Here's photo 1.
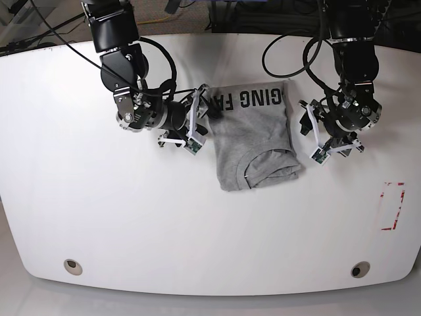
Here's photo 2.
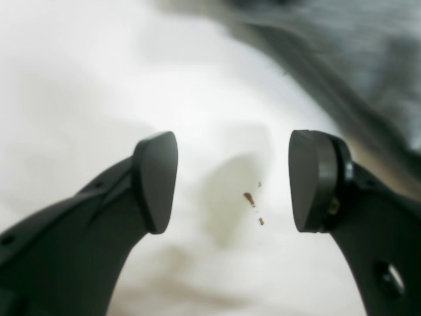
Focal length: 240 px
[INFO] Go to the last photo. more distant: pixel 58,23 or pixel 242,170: pixel 58,23
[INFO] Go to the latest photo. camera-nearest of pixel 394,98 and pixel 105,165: pixel 394,98
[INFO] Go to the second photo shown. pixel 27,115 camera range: 21 cm
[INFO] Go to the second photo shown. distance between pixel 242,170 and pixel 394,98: 10 cm
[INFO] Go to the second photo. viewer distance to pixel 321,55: 13 cm
